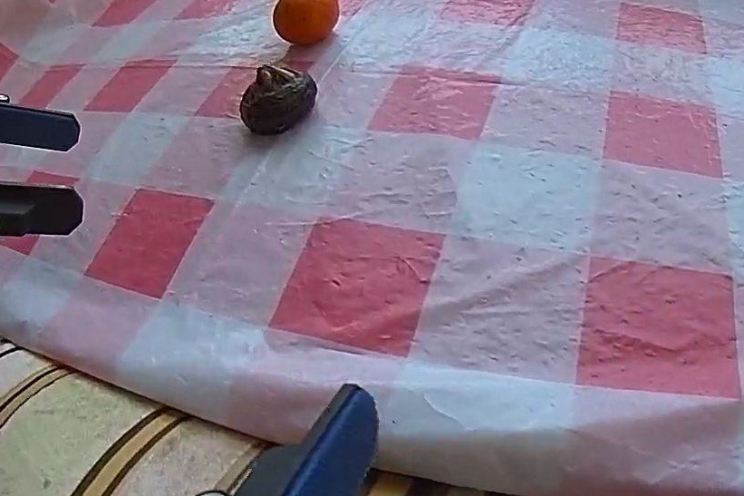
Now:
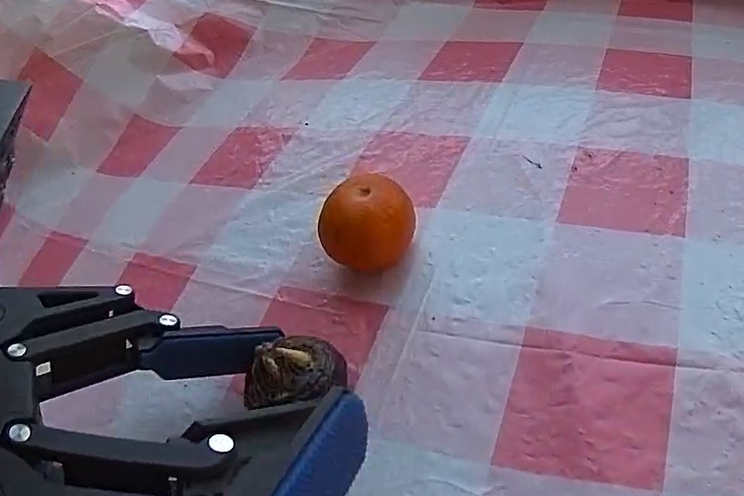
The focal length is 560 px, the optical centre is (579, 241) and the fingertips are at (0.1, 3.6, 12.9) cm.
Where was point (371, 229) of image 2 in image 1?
[309, 11]
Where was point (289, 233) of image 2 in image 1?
[249, 35]
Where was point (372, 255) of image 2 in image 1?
[307, 26]
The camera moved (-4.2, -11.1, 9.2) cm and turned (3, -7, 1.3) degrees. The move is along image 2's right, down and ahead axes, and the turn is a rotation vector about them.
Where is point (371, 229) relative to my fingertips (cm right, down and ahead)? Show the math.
In image 1: (309, 11)
Lens distortion: too large to triangulate
Depth ≈ 21.0 cm
Right of the camera ≈ -8.2 cm
Down from the camera ≈ -0.5 cm
Offset = (right, down, depth) − fingertips = (-8.2, -0.5, 21.0) − (0.1, 3.6, 12.9) = (-8.3, -4.1, 8.1) cm
Would the fingertips close on that exact spot? no
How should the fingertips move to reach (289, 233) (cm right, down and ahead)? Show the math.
In image 1: (249, 35)
Lens distortion: too large to triangulate
Depth ≈ 24.4 cm
Right of the camera ≈ -14.0 cm
Down from the camera ≈ -0.4 cm
Offset = (right, down, depth) − fingertips = (-14.0, -0.4, 24.4) − (0.1, 3.6, 12.9) = (-14.1, -4.0, 11.5) cm
Would the fingertips close on that exact spot? no
